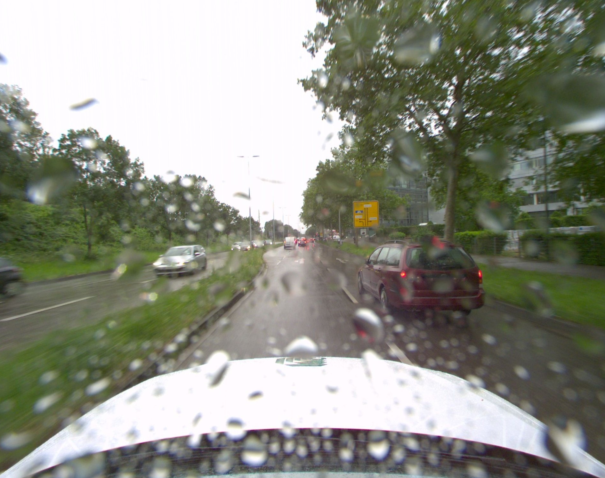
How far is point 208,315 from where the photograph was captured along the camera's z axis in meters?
5.83

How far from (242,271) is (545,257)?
18.0 m

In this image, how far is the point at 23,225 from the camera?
2719 cm

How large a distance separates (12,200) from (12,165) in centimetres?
441

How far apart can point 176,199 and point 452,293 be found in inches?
1437

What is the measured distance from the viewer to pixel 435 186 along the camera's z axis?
16740 millimetres

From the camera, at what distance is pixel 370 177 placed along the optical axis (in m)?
38.3

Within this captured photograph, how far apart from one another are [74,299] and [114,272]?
1268cm

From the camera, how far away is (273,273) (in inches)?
549

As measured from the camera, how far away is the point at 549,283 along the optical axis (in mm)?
8795

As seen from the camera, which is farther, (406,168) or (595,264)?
(406,168)

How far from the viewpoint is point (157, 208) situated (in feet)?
124

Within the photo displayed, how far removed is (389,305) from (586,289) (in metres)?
5.23

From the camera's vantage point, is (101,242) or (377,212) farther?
(377,212)

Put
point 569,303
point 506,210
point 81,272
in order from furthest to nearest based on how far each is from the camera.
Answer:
point 506,210, point 81,272, point 569,303

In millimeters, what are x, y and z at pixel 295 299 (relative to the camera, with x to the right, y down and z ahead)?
(-174, 1562, 8140)

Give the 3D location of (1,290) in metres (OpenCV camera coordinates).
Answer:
(-10.11, 1.71, 10.24)

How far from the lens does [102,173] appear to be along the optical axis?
22.2 metres

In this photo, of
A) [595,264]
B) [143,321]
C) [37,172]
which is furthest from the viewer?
[37,172]

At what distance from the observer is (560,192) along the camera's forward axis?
14453 mm

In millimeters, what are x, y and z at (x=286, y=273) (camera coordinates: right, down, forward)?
(-708, 1547, 14042)

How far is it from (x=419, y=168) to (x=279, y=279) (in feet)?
36.1

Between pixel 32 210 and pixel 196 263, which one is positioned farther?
pixel 32 210
